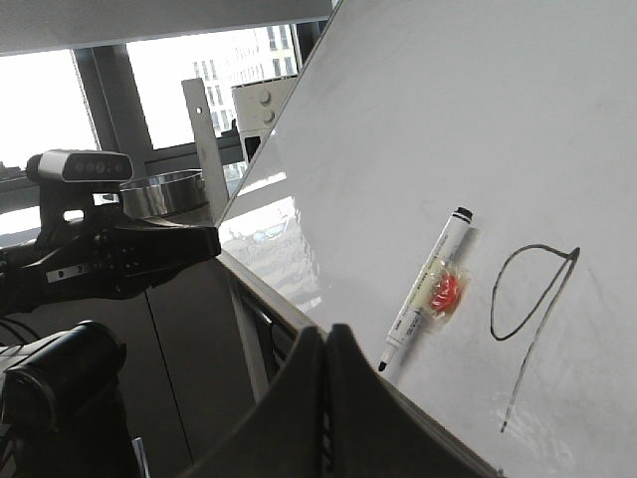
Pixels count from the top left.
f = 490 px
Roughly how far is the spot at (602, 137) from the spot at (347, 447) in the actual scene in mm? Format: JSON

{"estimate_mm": 334}

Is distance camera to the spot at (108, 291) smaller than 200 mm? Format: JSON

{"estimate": false}

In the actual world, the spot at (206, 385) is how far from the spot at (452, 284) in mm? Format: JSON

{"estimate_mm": 924}

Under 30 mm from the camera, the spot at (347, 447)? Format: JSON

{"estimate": false}

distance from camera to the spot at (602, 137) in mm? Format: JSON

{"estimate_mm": 329}

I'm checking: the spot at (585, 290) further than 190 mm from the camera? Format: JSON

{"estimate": true}

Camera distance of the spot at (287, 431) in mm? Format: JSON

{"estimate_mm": 71}

